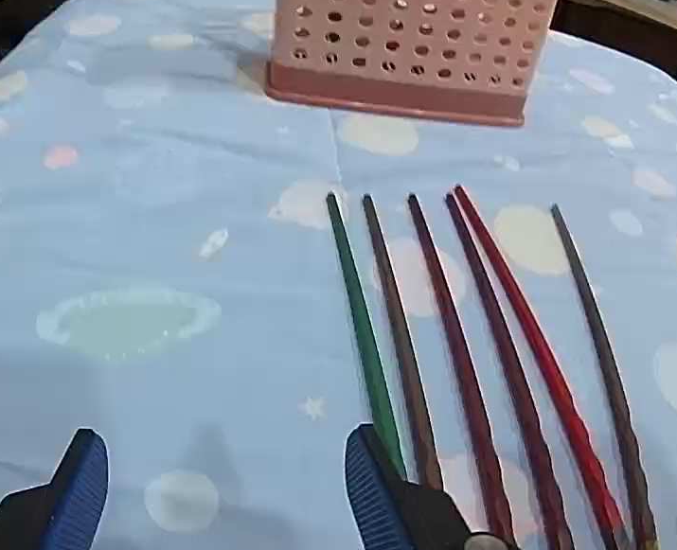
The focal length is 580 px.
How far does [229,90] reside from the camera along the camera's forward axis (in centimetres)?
36.5

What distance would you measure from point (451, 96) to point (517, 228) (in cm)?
11.5

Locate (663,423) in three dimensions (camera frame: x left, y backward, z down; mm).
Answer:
(-153, -234, 66)

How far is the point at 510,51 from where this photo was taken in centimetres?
35.7

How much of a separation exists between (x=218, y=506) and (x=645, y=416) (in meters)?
0.189

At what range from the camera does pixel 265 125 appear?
0.341m

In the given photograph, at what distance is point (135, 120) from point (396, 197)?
160mm

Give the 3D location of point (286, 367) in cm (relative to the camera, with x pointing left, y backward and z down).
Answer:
(2.0, -22.3, 3.6)

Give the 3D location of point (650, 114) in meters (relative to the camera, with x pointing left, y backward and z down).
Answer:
(-0.299, -0.478, -0.148)

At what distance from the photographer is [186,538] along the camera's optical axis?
0.553 feet

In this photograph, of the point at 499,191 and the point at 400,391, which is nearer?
the point at 400,391

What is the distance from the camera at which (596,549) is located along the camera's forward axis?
0.616 feet

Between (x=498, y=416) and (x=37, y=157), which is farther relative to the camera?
(x=37, y=157)

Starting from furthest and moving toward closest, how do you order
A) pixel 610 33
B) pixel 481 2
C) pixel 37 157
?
pixel 610 33, pixel 481 2, pixel 37 157

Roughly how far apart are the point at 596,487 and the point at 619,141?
30.5 cm

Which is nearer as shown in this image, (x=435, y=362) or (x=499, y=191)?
(x=435, y=362)

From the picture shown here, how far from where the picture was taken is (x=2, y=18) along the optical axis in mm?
574

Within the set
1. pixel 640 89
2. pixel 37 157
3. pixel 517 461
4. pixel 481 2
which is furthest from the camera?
pixel 640 89

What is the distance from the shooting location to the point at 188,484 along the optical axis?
0.182 m

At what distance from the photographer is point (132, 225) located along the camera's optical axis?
0.263m

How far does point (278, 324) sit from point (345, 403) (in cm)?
4.5

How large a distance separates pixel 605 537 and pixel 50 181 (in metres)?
0.308

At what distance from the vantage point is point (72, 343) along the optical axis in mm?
212
